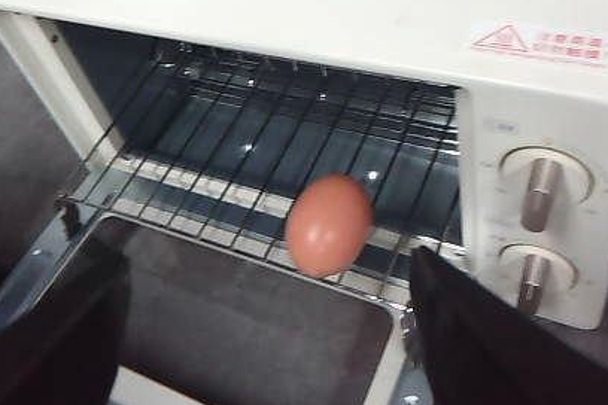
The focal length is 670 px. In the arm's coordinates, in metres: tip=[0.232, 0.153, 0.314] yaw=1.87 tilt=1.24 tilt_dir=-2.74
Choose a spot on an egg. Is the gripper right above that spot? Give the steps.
Egg: at (331, 216)
Spot straight below the gripper: below the picture
Offset right in the picture ≈ -0.016 m
Offset up in the picture ≈ 0.159 m
Picture right, in the arm's axes = (cos(yaw), sin(yaw)) = (cos(1.87), sin(1.87)) = (-0.295, 0.956)
Picture up, in the arm's axes = (-sin(yaw), cos(yaw)) = (-0.956, -0.295)
Move = offset right · picture right + offset up · picture up = -0.016 · (-0.295, 0.956) + 0.159 · (-0.956, -0.295) = (-0.147, -0.062) m
Target = tip + move = (0.232, 0.153) + (-0.147, -0.062) = (0.085, 0.091) m
Length of the move = √((-0.147)² + (-0.062)²) = 0.160 m
Lined up (within 0.02 m)? 0.160 ≥ 0.02, so no
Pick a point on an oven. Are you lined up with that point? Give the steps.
Oven: at (426, 15)
Spot straight below the gripper: below the picture
Offset right in the picture ≈ 0.049 m
Offset up in the picture ≈ 0.180 m
Picture right, in the arm's axes = (cos(yaw), sin(yaw)) = (cos(1.87), sin(1.87)) = (-0.295, 0.956)
Picture up, in the arm's axes = (-sin(yaw), cos(yaw)) = (-0.956, -0.295)
Move = offset right · picture right + offset up · picture up = 0.049 · (-0.295, 0.956) + 0.180 · (-0.956, -0.295) = (-0.187, -0.006) m
Target = tip + move = (0.232, 0.153) + (-0.187, -0.006) = (0.045, 0.147) m
Length of the move = √((-0.187)² + (-0.006)²) = 0.187 m
Lined up (within 0.02 m)? 0.187 ≥ 0.02, so no
